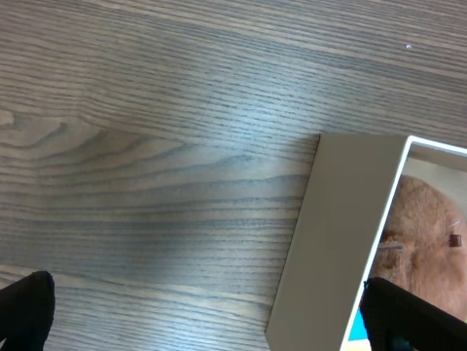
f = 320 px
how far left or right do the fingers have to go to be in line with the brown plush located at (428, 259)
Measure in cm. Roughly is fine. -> right by 12
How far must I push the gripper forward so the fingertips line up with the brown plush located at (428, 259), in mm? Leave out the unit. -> 61
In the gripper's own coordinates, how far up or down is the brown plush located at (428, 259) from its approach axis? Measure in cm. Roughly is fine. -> down by 4
